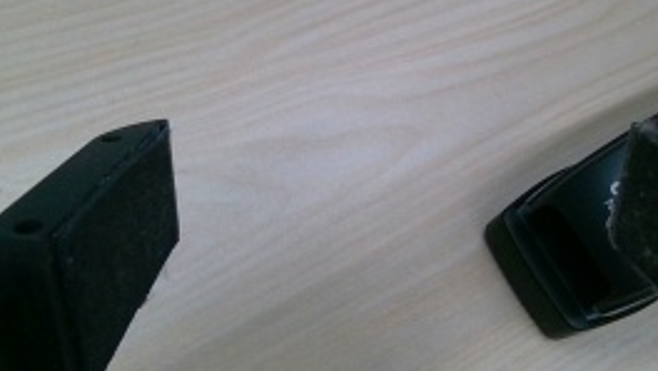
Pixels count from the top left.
**Question:** what is distance of the spot at (492, 120) to the camera
I need it in centimeters.
**Answer:** 21.4 cm from the camera.

**Question:** Which has more distance from the camera: the spot at (557, 108) or the spot at (210, 205)?
**Answer:** The spot at (557, 108) lies farther out.

**Question:** From this vantage point, how far off is the spot at (492, 215) (centimeters)?
**Answer:** The depth is 19.7 cm.

**Question:** How far into the scene is the spot at (419, 158), counting from the camera (centimeters)?
**Answer:** Roughly 20.4 cm from the viewpoint.

**Question:** depth from camera for the spot at (502, 222)
I need it in centimeters.
**Answer:** I'd say 18.3 cm.

**Question:** Tell me the distance from the camera to the spot at (330, 192). I need it in centimeters.
**Answer:** It's about 19.5 cm away.

**Question:** Estimate the real-world distance between the spot at (492, 120) and the spot at (330, 192). I need it in centimeters.
**Answer:** Close to 7.4 cm.

